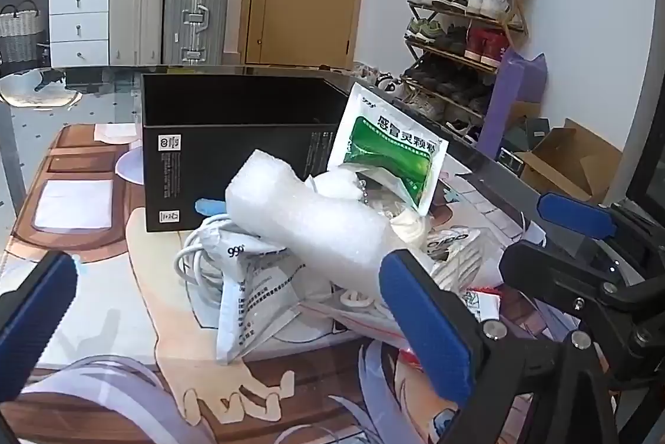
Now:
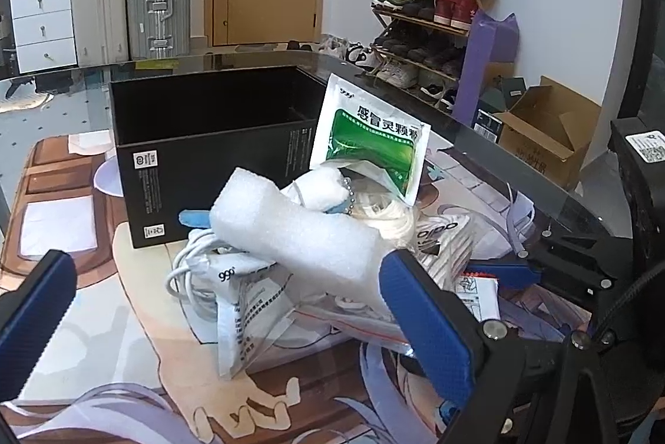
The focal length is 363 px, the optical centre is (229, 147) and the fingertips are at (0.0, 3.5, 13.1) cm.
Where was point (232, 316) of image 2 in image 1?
[236, 296]
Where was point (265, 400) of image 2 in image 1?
[259, 389]
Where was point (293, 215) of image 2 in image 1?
[307, 200]
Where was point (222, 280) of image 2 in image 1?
[230, 256]
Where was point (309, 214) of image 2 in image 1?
[323, 200]
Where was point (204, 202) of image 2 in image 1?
[221, 188]
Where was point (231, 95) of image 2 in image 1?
[257, 96]
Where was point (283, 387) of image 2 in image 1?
[278, 378]
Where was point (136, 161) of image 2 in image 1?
[160, 143]
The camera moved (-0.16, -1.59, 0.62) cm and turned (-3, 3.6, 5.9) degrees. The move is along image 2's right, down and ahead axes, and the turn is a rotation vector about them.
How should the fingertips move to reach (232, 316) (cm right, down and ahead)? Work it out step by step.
Same point in image 1: (236, 296)
Lens distortion: too large to triangulate
Estimated depth ≈ 13.8 cm
Right of the camera ≈ 0.1 cm
Down from the camera ≈ 7.0 cm
Offset = (right, down, depth) - fingertips = (0.1, 7.0, 13.8) - (0.0, 3.5, 13.1) = (0.1, 3.5, 0.7) cm
Would the fingertips close on that exact spot? no
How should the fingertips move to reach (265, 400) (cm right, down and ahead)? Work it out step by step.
Same point in image 1: (259, 389)
Lens distortion: too large to triangulate
Estimated depth ≈ 13.5 cm
Right of the camera ≈ 1.6 cm
Down from the camera ≈ 11.5 cm
Offset = (right, down, depth) - fingertips = (1.6, 11.5, 13.5) - (0.0, 3.5, 13.1) = (1.6, 8.0, 0.4) cm
Would the fingertips close on that exact spot? no
